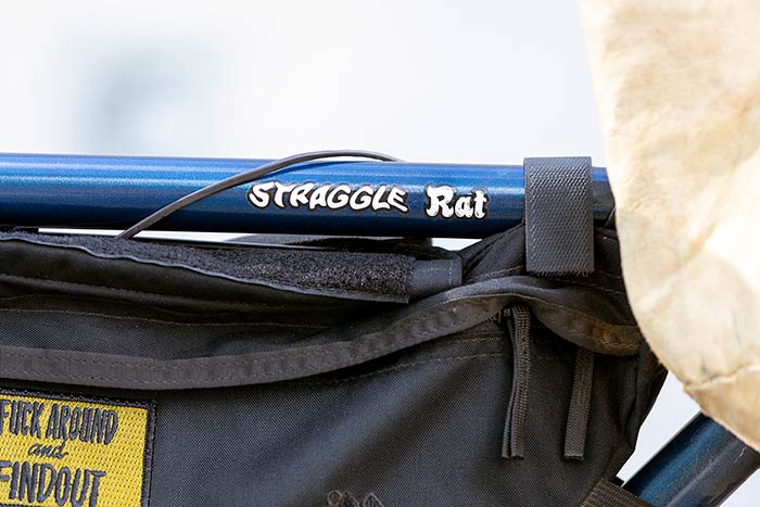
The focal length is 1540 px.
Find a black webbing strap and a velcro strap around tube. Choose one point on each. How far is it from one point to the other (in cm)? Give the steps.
Black webbing strap: pixel (518, 383), depth ~ 63.2 cm
Velcro strap around tube: pixel (559, 216), depth ~ 64.2 cm
Difference across the image ~ 7.1 cm
Depth difference = 64.2 - 63.2 = 1.0 cm
Distance = sqrt(difference across the image**2 + depth difference**2) = sqrt(7.1**2 + 1.0**2) = 7.2 cm
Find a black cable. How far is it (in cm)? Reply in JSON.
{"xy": [247, 180], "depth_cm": 67.1}
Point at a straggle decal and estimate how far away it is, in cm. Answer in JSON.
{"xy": [367, 199], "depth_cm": 66.3}
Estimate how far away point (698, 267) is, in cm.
53.8
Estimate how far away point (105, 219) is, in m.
0.686
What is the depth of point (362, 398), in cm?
64.5
